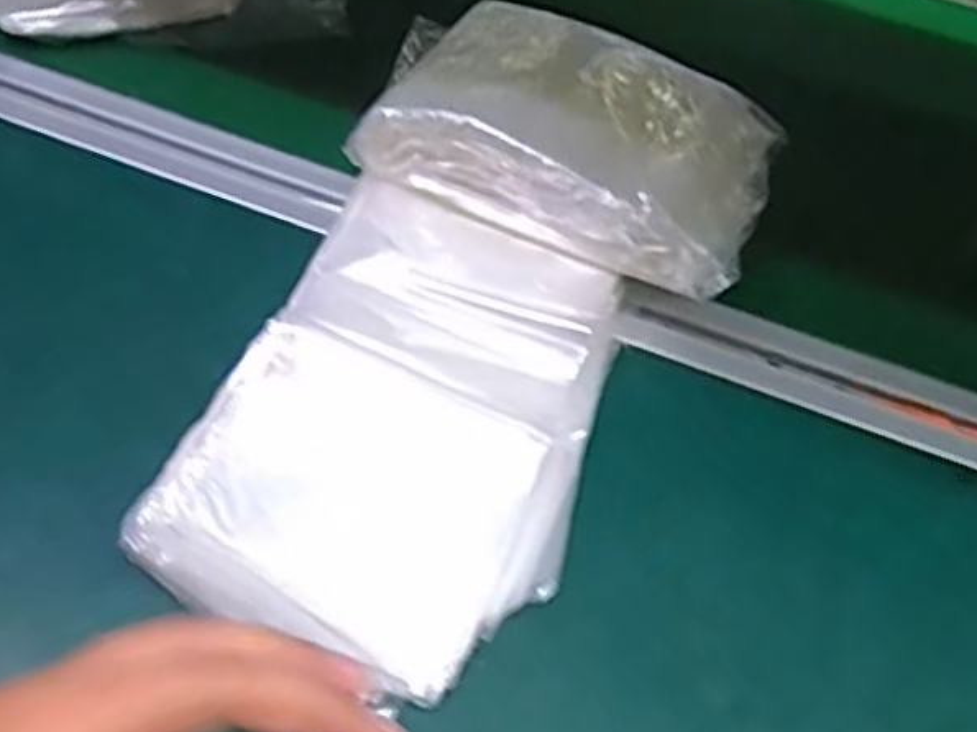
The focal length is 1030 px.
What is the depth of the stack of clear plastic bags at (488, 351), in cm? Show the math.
Opposite edges: (632, 45), (286, 635)
Real size ≈ 28.5 cm
Size in pixels = sqrt((632 - 286)^2 + (635 - 45)^2) = 684 px
Depth = focal length * real size / size in pixels = 1030 * 28.5 / 684 = 42.9 cm
